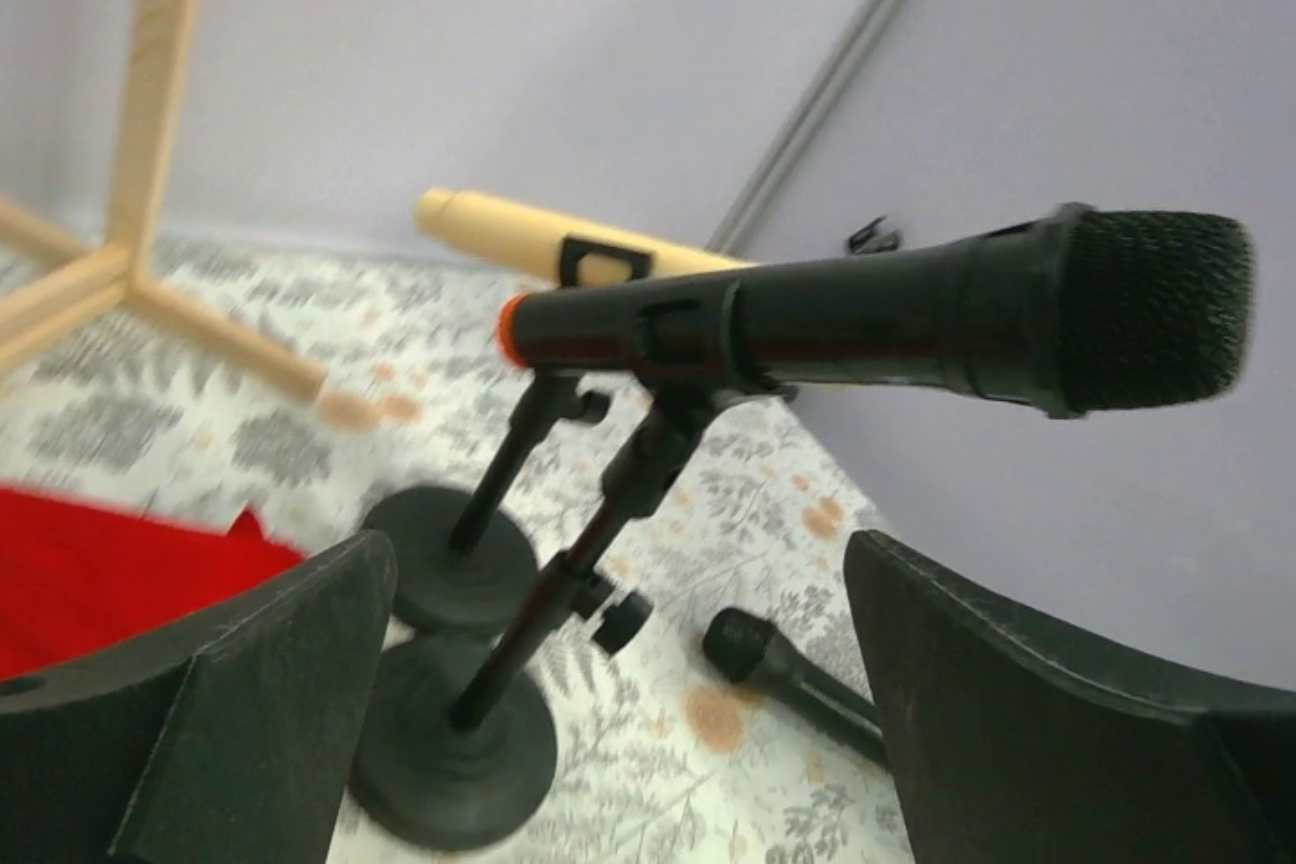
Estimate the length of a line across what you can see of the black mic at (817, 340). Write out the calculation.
Real span ~ 20.3 cm
Edges: (563, 372), (1251, 288)
Span in pixels = sqrt((1251 - 563)**2 + (372 - 288)**2) = 693 px
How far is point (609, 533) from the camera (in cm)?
29.0
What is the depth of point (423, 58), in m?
0.59
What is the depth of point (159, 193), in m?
0.45
